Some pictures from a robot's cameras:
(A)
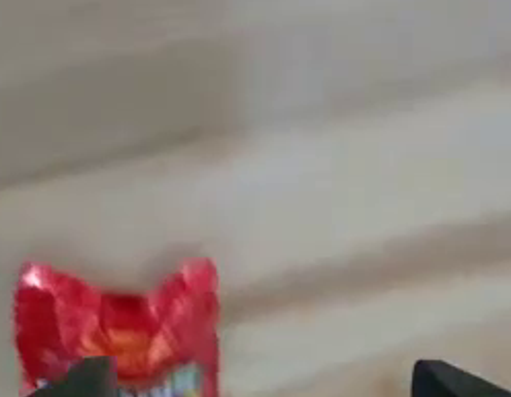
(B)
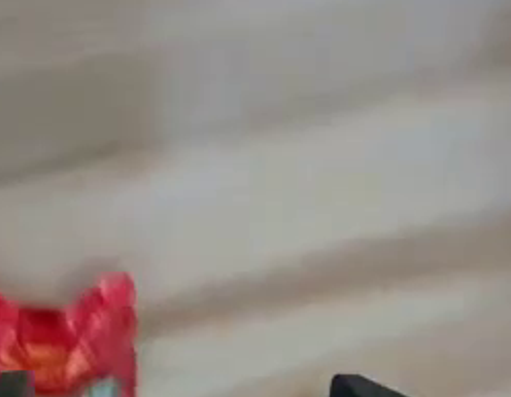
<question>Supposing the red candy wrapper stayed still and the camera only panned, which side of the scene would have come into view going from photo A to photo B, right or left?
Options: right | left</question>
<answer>right</answer>
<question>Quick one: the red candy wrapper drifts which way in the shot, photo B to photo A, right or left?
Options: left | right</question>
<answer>right</answer>
